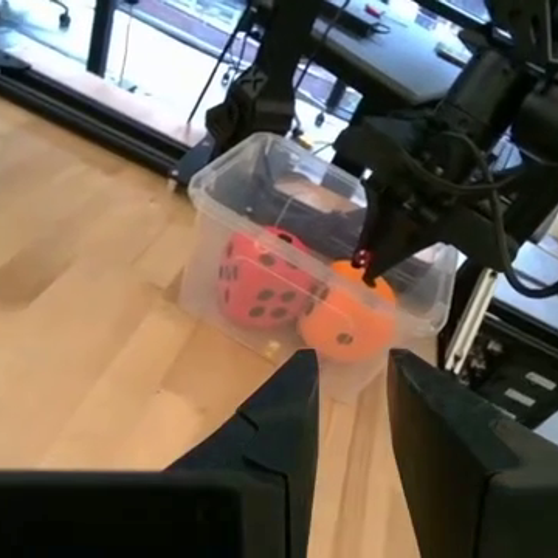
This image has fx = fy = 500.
**How far apart are the jaw tips and the red die?
Options: 81.7 centimetres | 38.2 centimetres | 174.8 centimetres**
38.2 centimetres

